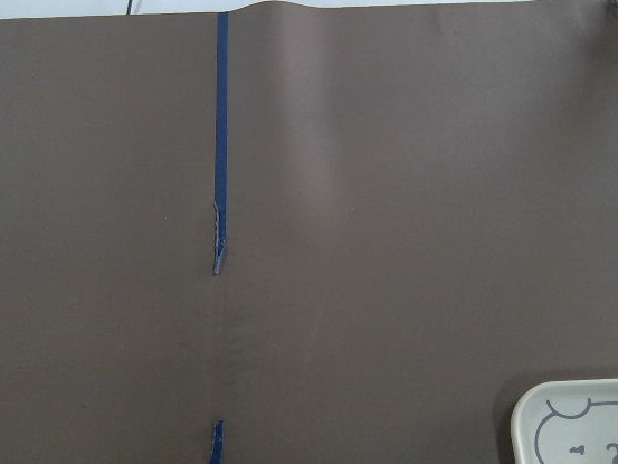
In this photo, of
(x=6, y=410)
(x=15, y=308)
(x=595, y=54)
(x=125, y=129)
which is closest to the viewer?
(x=6, y=410)

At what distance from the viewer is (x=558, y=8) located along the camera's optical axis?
0.492 m

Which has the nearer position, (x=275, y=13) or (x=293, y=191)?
(x=293, y=191)

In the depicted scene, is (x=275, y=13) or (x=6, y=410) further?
(x=275, y=13)

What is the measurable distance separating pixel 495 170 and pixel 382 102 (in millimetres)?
111

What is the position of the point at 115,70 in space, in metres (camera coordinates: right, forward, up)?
(-0.174, 0.461, 0.145)

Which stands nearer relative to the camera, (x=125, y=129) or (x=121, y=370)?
(x=121, y=370)

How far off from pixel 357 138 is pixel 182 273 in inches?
7.21

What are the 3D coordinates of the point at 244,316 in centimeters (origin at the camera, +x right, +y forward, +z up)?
(-4.9, 39.0, -6.4)

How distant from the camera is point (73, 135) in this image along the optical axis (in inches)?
17.26

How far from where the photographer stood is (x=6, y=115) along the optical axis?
44.3 cm

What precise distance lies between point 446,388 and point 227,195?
0.222 meters

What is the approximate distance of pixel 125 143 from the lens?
17.18 inches

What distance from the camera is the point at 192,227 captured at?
0.413 m

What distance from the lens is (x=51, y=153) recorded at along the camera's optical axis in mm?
432

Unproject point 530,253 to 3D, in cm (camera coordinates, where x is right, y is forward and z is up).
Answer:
(17.2, 41.1, -1.6)

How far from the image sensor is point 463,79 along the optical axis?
0.464 meters

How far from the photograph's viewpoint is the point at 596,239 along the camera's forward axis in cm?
41.6

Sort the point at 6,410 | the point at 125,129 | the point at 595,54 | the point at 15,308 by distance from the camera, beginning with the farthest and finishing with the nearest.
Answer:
the point at 595,54 > the point at 125,129 > the point at 15,308 > the point at 6,410

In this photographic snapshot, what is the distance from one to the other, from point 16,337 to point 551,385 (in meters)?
0.388

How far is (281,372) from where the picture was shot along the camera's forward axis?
1.238 ft

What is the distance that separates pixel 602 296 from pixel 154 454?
0.347 meters

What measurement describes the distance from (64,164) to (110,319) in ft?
0.460
